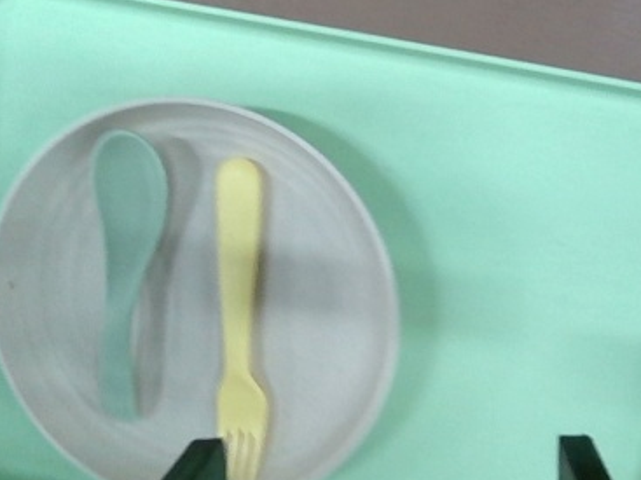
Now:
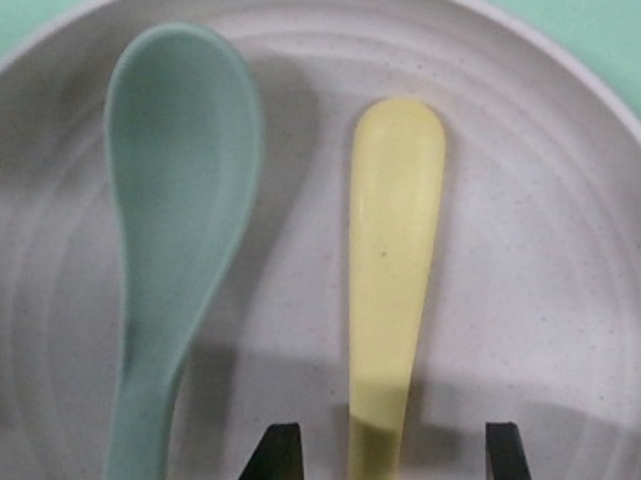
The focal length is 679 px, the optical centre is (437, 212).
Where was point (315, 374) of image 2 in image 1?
[208, 301]
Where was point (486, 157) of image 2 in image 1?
[286, 185]
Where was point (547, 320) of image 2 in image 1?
[324, 268]
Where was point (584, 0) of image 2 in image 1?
[331, 101]
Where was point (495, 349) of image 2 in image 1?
[299, 285]
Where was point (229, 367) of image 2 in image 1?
[164, 299]
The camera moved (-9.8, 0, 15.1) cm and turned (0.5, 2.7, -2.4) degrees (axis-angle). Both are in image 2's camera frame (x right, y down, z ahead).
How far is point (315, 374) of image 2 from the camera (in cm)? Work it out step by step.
Match in image 1: (208, 301)
Lens distortion: small
Without the rotation = (208, 301) rotated by (-0.5, -2.7, 2.4) degrees = (168, 298)
Disparity in x = 168 - 315 = -147 px
Pixels from centre = 168 - 437 = -269 px
Depth = (focal length × move right - pixels from centre × move ahead) / disparity = (679 × (-9.8) - (-269) × 15.1) / (-147) = (-6654.2 - (-4061.9)) / (-147) = -2592.3 / (-147) = 17.6 cm
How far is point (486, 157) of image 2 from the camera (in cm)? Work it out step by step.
Match in image 1: (286, 185)
Lens distortion: small
Without the rotation = (286, 185) rotated by (-0.5, -2.7, 2.4) degrees = (253, 184)
Disparity in x = 253 - 486 = -233 px
Pixels from centre = 253 - 437 = -184 px
Depth = (focal length × move right - pixels from centre × move ahead) / disparity = (679 × (-9.8) - (-184) × 15.1) / (-233) = (-6654.2 - (-2778.4)) / (-233) = -3875.8 / (-233) = 16.6 cm
